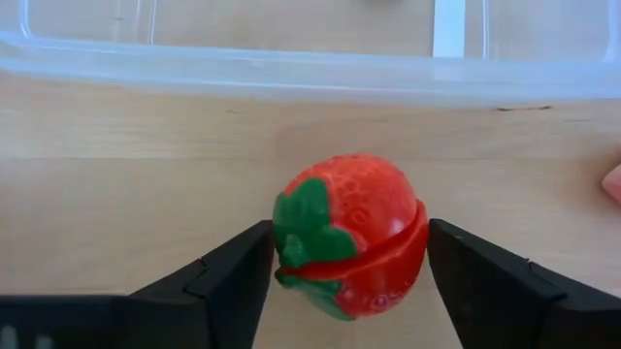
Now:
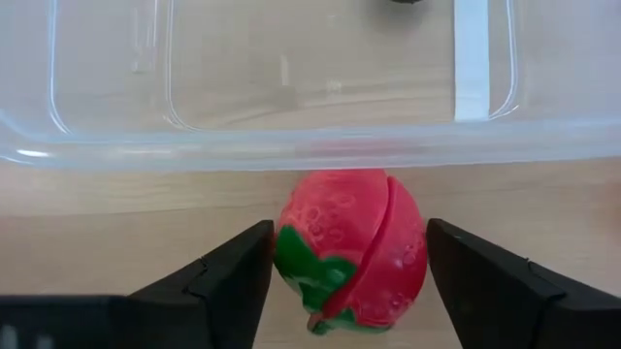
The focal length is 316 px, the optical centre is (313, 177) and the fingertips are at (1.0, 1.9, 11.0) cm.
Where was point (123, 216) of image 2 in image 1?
[93, 160]
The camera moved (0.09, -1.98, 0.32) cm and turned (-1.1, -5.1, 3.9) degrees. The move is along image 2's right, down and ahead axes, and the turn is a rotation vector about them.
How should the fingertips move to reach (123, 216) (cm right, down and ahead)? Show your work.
In image 1: (93, 160)
Lens distortion: small
With the camera's turn undone = (93, 160) rotated by (1.1, 5.1, -3.9) degrees = (131, 168)
Shift in y = 168 − 216 = -48 px
Pixels from centre = 168 − 177 = -9 px
Depth = (focal length × move down − pixels from centre × move ahead) ÷ shift = (316 × (-1.98) − (-9) × 0.32) ÷ (-48) = (-625.68 − (-2.88)) ÷ (-48) = -622.8 ÷ (-48) = 13.0 cm
Right of the camera = (x − centre x) × depth ÷ focal length = (123 − 313) × 13.0 ÷ 316 = -7.8 cm
Down from the camera = (y − centre y) × depth ÷ focal length = (216 − 177) × 13.0 ÷ 316 = 1.6 cm
Offset = (right, down, depth) − fingertips = (-7.8, 1.6, 13.0) − (1.0, 1.9, 11.0) = (-8.8, -0.3, 2.0) cm
Would closing now pinch that exact spot? no
